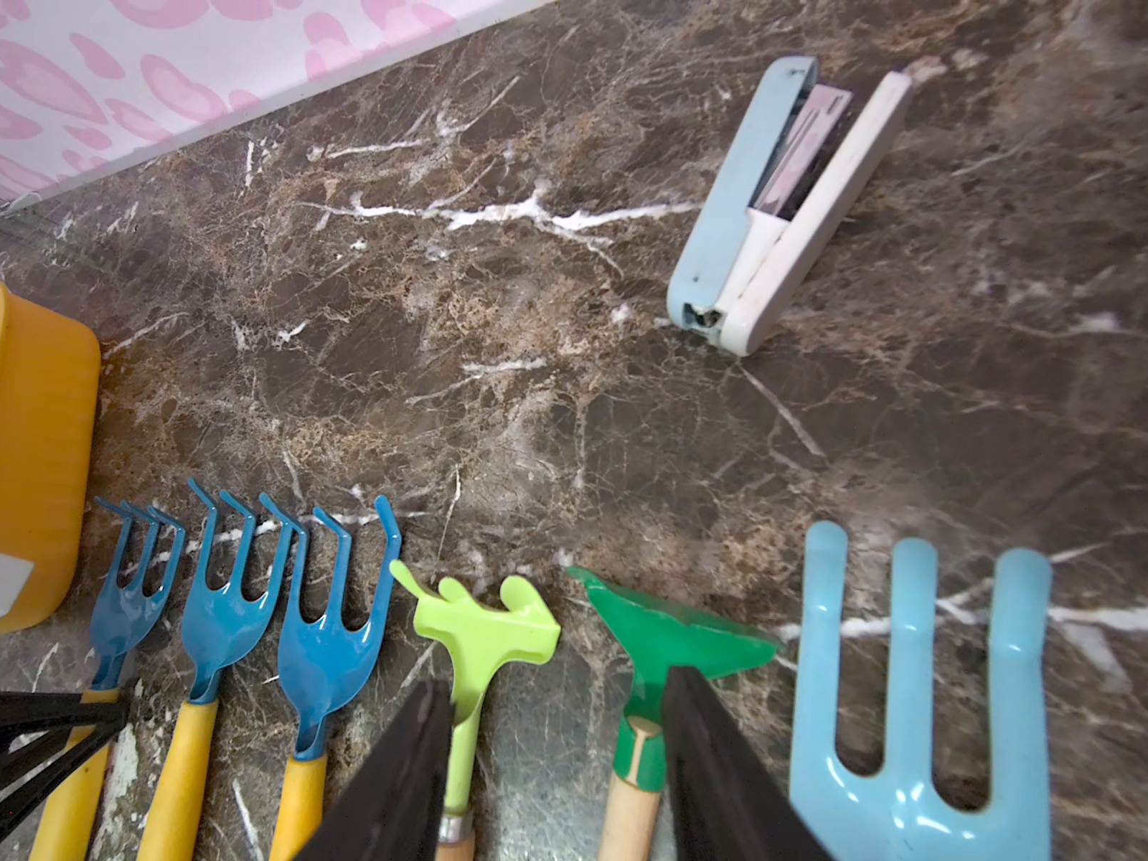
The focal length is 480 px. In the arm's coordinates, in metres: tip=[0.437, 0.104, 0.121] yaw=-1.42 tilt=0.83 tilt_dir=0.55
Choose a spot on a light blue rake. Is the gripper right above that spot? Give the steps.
Light blue rake: pixel (881, 817)
Spot straight below the gripper: (659, 650)
Gap right in the image ≈ 0.065 m
Gap up in the image ≈ -0.043 m
Image right, in the arm's axes = (cos(yaw), sin(yaw)) = (cos(-1.42), sin(-1.42)) = (0.150, -0.989)
Image up, in the arm's axes = (-sin(yaw), cos(yaw)) = (0.989, 0.150)
Move = gap right × image right + gap up × image up = 0.065 × (0.150, -0.989) + (-0.043) × (0.989, 0.150) = (-0.033, -0.071) m
Target = tip + move = (0.437, 0.104) + (-0.033, -0.071) = (0.404, 0.033) m
Length of the move = √((-0.033)² + (-0.071)²) = 0.078 m
Lined up (within 0.02 m)? 0.078 ≥ 0.02, so no
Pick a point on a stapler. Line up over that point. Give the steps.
Stapler: pixel (775, 207)
Spot straight below the gripper: (659, 650)
Gap right in the image ≈ 0.056 m
Gap up in the image ≈ 0.147 m
Image right, in the arm's axes = (cos(yaw), sin(yaw)) = (cos(-1.42), sin(-1.42)) = (0.150, -0.989)
Image up, in the arm's axes = (-sin(yaw), cos(yaw)) = (0.989, 0.150)
Move = gap right × image right + gap up × image up = 0.056 × (0.150, -0.989) + 0.147 × (0.989, 0.150) = (0.154, -0.033) m
Target = tip + move = (0.437, 0.104) + (0.154, -0.033) = (0.591, 0.071) m
Length of the move = √(0.154² + (-0.033)²) = 0.157 m
Lined up before moving (within 0.02 m)? 0.157 ≥ 0.02, so no
